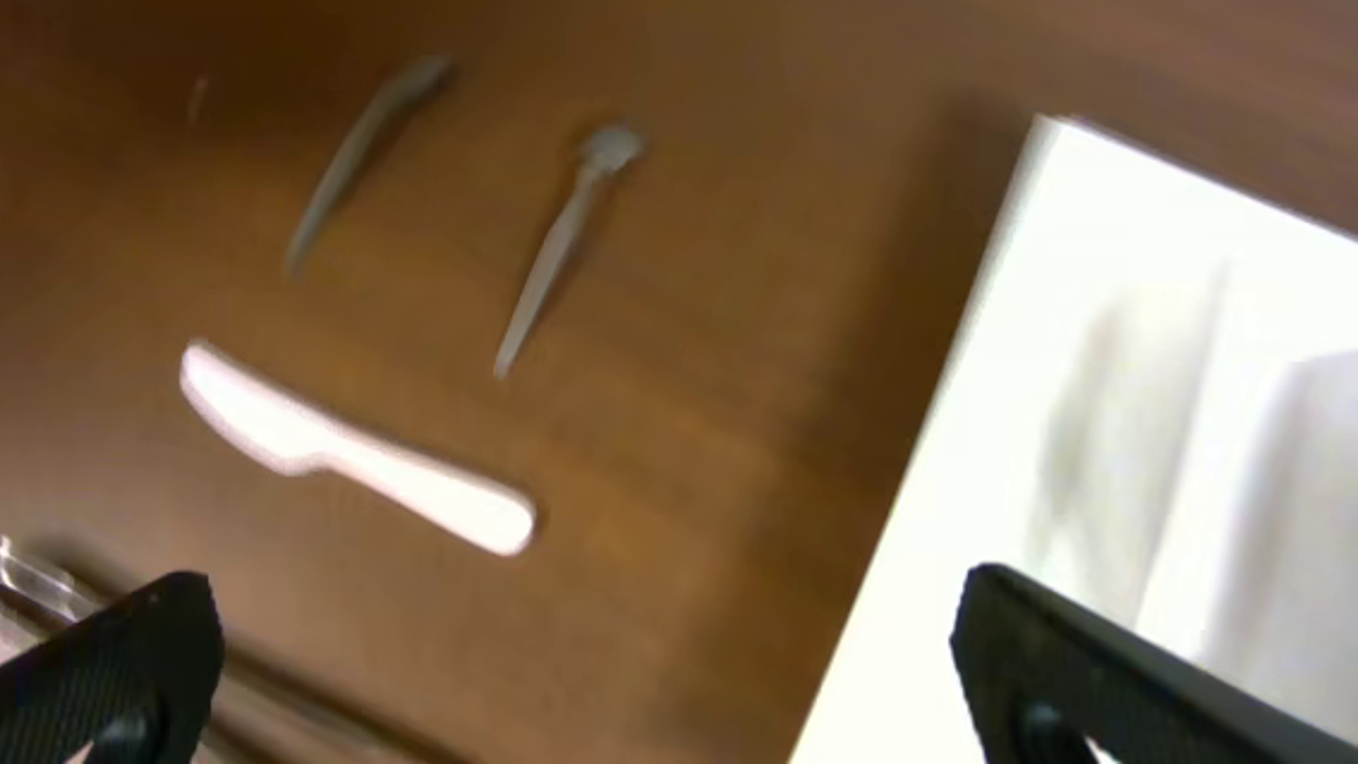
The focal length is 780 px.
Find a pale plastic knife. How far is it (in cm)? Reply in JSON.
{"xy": [295, 439], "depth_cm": 33.8}
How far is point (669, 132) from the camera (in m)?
0.39
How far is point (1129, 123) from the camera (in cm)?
39.3
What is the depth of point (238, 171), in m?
0.38
